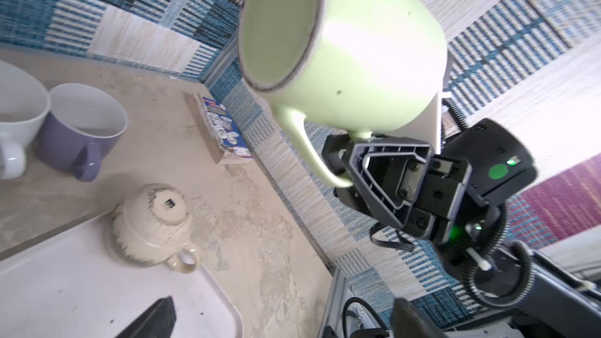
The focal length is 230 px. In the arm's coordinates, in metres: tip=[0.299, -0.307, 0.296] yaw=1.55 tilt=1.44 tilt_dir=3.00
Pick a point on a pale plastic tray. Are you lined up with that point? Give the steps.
Pale plastic tray: pixel (53, 301)
Spot straight below the gripper: below the picture
Error right in the picture: about -0.061 m
Error up in the picture: about 0.065 m
Picture right, in the arm's axes = (cos(yaw), sin(yaw)) = (cos(1.55), sin(1.55)) = (0.021, 1.000)
Picture up, in the arm's axes = (-sin(yaw), cos(yaw)) = (-1.000, 0.021)
Move = error right * picture right + error up * picture up = -0.061 * (0.021, 1.000) + 0.065 * (-1.000, 0.021) = (-0.066, -0.060) m
Target = tip + move = (0.299, -0.307) + (-0.066, -0.060) = (0.233, -0.367) m
Distance to move = sqrt((-0.066)^2 + (-0.060)^2) = 0.089 m
Lined up (within 0.02 m)? 0.089 >= 0.02, so no
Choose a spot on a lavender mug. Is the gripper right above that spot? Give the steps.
Lavender mug: pixel (96, 126)
Spot straight below the gripper: below the picture
Error right in the picture: about -0.151 m
Error up in the picture: about 0.272 m
Picture right, in the arm's axes = (cos(yaw), sin(yaw)) = (cos(1.55), sin(1.55)) = (0.021, 1.000)
Picture up, in the arm's axes = (-sin(yaw), cos(yaw)) = (-1.000, 0.021)
Move = error right * picture right + error up * picture up = -0.151 * (0.021, 1.000) + 0.272 * (-1.000, 0.021) = (-0.275, -0.145) m
Target = tip + move = (0.299, -0.307) + (-0.275, -0.145) = (0.024, -0.452) m
Distance to move = sqrt((-0.275)^2 + (-0.145)^2) = 0.311 m
Lined up (within 0.02 m)? 0.311 >= 0.02, so no
